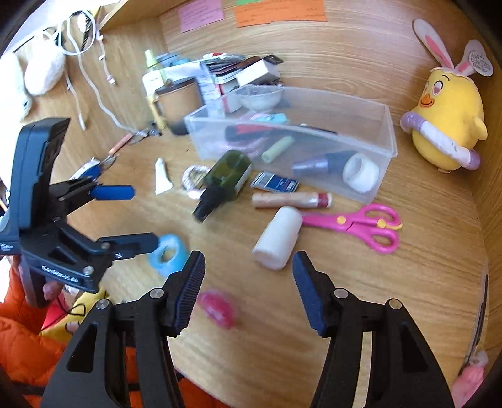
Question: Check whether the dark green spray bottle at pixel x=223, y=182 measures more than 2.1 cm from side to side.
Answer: yes

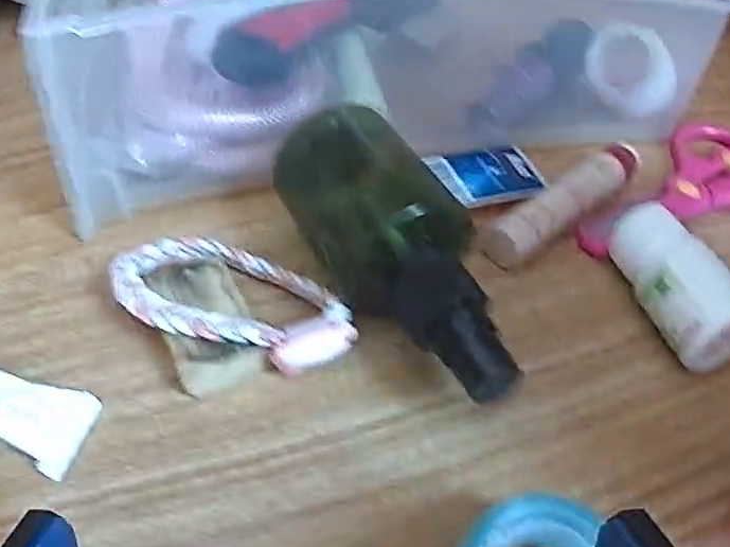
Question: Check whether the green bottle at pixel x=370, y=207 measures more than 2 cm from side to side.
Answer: yes

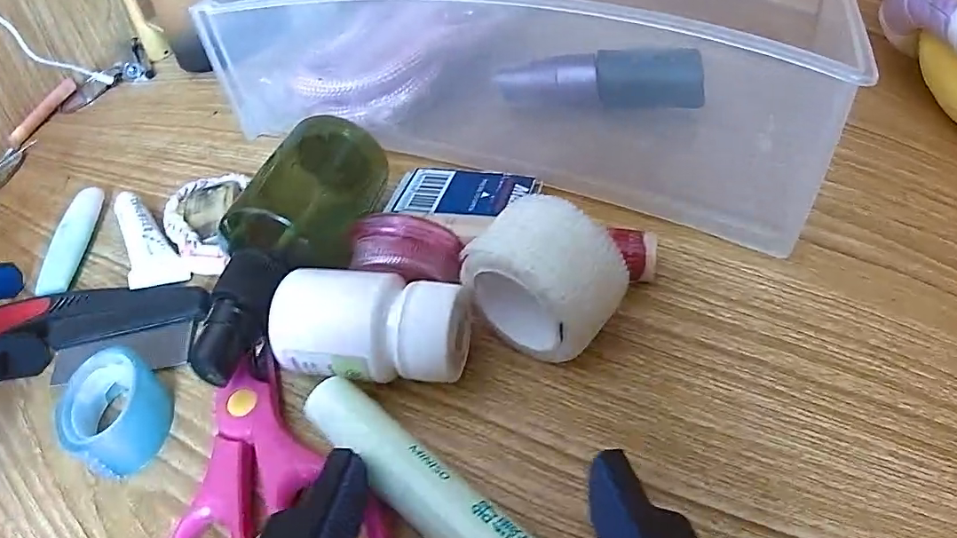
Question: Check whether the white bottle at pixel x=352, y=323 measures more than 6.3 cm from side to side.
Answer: no

